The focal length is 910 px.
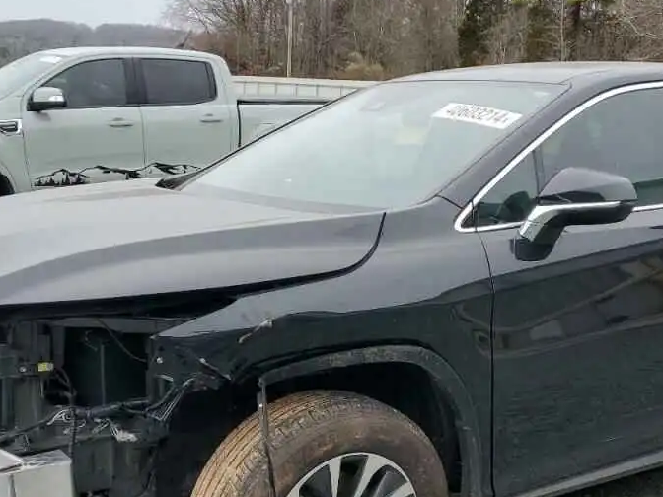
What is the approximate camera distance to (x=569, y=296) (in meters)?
2.85

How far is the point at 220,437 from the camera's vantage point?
2.67 m

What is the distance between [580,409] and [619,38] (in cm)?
3972

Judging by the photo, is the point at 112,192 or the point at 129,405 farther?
the point at 112,192

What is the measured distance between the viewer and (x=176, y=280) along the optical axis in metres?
2.42

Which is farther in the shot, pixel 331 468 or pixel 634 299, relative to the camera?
pixel 634 299

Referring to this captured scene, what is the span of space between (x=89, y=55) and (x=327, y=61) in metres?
47.8

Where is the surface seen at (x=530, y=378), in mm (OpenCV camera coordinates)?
(628, 409, 2813)

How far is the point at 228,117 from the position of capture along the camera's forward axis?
973 centimetres

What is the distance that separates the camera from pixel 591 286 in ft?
9.49

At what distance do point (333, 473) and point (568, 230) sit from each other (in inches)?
43.4

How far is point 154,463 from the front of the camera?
8.42 ft

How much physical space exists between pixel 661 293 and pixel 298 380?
4.34 feet

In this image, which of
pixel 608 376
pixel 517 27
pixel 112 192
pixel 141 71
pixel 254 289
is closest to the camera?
pixel 254 289

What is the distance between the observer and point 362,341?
2.55 m

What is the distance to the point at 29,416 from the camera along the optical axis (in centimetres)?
263

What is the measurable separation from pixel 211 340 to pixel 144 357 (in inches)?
11.4

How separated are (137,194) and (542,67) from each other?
164 cm

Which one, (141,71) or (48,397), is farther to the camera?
(141,71)

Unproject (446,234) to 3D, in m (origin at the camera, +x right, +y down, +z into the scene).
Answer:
(0.35, -0.04, 2.76)

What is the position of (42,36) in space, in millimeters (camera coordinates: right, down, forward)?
(-13814, -10102, 46301)

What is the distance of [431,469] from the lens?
8.65 feet

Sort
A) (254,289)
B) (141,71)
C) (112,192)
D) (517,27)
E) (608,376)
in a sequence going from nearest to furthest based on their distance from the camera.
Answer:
(254,289) → (608,376) → (112,192) → (141,71) → (517,27)
